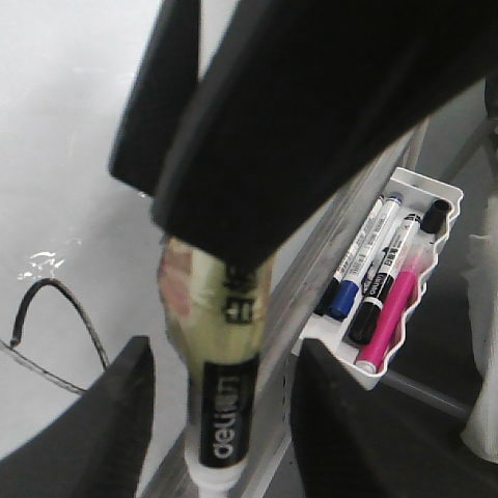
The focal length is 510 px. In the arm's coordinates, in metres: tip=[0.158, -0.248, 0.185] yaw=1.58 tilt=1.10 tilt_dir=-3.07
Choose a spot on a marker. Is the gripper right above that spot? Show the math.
Marker: at (224, 394)
Where the gripper would land: (222, 373)
Gap right in the image ≈ 0.002 m
Gap up in the image ≈ -0.012 m
Image right, in the arm's axes = (cos(yaw), sin(yaw)) = (cos(1.58), sin(1.58)) = (-0.009, 1.000)
Image up, in the arm's axes = (-sin(yaw), cos(yaw)) = (-1.000, -0.009)
Move = gap right × image right + gap up × image up = 0.002 × (-0.009, 1.000) + (-0.012) × (-1.000, -0.009) = (0.012, 0.002) m
Goal = tip + move = (0.158, -0.248) + (0.012, 0.002) = (0.170, -0.246) m
Length of the move = √(0.012² + 0.002²) = 0.012 m
Lined up (within 0.02 m)? 0.012 < 0.02, so yes
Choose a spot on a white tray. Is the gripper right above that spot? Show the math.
White tray: at (370, 378)
Where the gripper would land: (222, 373)
Gap right in the image ≈ 0.083 m
Gap up in the image ≈ 0.109 m
Image right, in the arm's axes = (cos(yaw), sin(yaw)) = (cos(1.58), sin(1.58)) = (-0.009, 1.000)
Image up, in the arm's axes = (-sin(yaw), cos(yaw)) = (-1.000, -0.009)
Move = gap right × image right + gap up × image up = 0.083 × (-0.009, 1.000) + 0.109 × (-1.000, -0.009) = (-0.110, 0.082) m
Goal = tip + move = (0.158, -0.248) + (-0.110, 0.082) = (0.048, -0.166) m
Length of the move = √((-0.110)² + 0.082²) = 0.137 m
Lined up (within 0.02 m)? 0.137 ≥ 0.02, so no
